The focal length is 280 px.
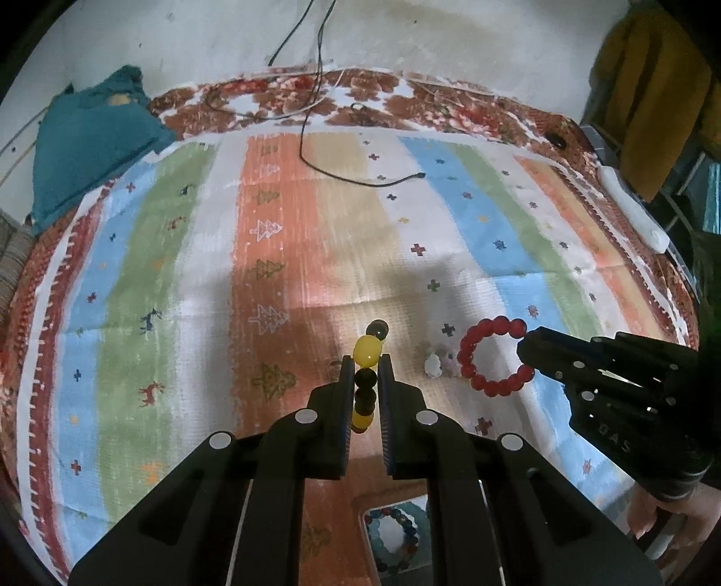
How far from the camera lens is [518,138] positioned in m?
0.682

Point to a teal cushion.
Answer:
(90,140)

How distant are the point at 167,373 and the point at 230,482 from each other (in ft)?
0.775

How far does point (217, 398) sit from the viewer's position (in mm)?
217

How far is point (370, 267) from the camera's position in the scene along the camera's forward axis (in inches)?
12.93

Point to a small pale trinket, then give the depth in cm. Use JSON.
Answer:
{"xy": [435, 364], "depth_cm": 27.2}

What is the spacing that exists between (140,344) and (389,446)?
29.6 centimetres

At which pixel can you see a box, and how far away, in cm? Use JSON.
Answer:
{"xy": [397, 532], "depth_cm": 17.5}

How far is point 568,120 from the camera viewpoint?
73.4 cm

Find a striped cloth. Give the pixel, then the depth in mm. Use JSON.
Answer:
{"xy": [280, 235], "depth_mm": 335}

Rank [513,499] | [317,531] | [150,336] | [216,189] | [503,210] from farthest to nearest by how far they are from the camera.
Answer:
1. [503,210]
2. [216,189]
3. [150,336]
4. [317,531]
5. [513,499]

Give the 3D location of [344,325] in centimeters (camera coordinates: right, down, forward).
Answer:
(-2.1, 2.9, 28.5)

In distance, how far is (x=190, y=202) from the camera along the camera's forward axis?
34.5cm

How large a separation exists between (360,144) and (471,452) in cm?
54.7

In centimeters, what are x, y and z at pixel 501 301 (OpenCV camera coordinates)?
(17.5, 0.5, 32.7)

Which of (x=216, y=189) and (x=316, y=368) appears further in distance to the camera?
(x=216, y=189)

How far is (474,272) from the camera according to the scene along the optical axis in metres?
0.346

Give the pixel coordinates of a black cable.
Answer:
(369, 185)

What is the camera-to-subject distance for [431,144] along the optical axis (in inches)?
21.28

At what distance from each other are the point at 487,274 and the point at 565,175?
68.6cm

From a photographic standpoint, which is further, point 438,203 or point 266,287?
point 438,203

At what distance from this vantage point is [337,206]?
1.243 ft
